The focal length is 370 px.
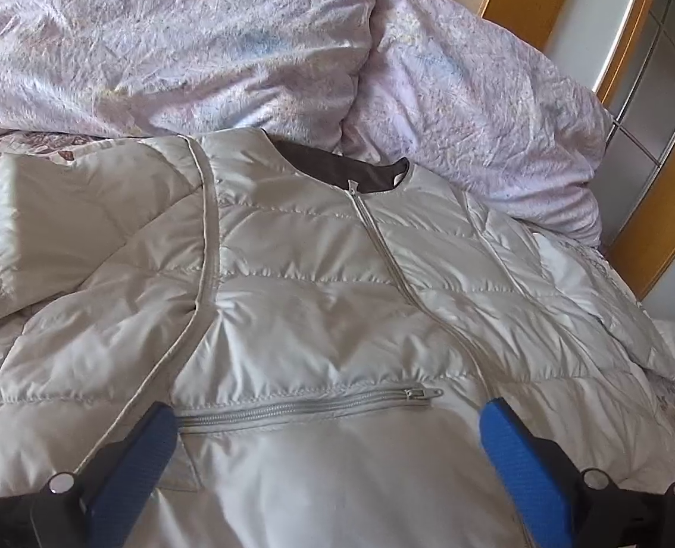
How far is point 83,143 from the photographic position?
14.08 inches

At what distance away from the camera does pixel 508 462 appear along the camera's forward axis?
0.281 ft

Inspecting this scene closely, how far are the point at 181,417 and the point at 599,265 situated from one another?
0.751 metres

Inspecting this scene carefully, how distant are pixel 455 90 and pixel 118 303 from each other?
500 mm

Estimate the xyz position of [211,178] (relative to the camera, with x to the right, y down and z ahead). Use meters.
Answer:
(-0.115, -0.090, 0.315)

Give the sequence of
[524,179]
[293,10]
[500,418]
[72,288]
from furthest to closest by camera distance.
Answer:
[524,179], [293,10], [72,288], [500,418]

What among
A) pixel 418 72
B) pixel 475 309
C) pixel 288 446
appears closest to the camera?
pixel 288 446

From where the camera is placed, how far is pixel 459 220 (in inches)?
16.38

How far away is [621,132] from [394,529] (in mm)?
1584

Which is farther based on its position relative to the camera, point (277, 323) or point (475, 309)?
point (475, 309)

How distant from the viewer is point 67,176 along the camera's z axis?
0.241 m

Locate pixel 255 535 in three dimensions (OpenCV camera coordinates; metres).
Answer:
(-0.031, 0.098, 0.110)

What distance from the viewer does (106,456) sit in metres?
0.068

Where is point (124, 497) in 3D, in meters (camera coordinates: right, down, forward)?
(-0.051, 0.052, 0.064)

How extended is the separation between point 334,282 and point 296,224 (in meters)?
0.076

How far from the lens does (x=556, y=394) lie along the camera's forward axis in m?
0.217

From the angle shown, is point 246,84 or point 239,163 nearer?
point 239,163

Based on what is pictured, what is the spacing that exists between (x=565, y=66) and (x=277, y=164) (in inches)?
27.40

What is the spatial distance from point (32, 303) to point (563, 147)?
2.448 feet

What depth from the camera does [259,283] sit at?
0.707ft

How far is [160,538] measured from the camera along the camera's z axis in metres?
0.098

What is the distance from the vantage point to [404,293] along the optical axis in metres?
0.274

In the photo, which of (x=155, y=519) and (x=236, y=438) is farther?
(x=236, y=438)
